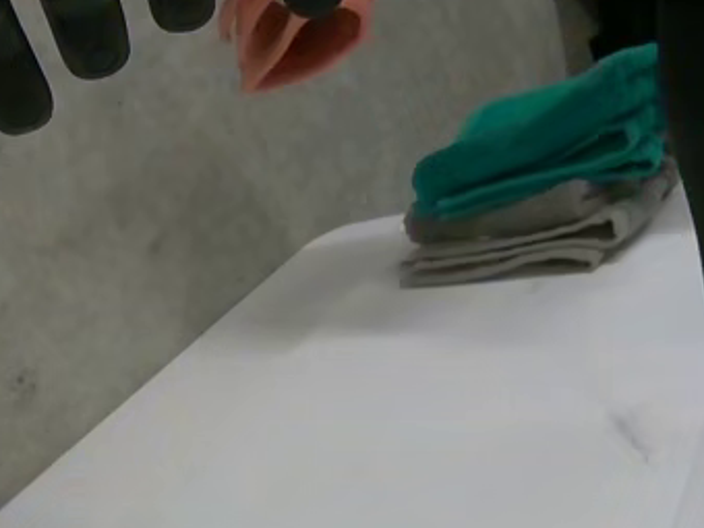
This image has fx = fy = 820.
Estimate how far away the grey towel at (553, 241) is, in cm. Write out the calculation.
True size ≈ 19.6 cm
Edges: (426, 285), (661, 204)
Apparent size = √((661 - 426)² + (285 - 204)²) = 249 px
Depth = focal length × true size / apparent size = 820 × 19.6 / 249 = 64.5 cm
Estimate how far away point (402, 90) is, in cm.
120.0
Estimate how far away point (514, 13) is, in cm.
150.8
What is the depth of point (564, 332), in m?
0.54
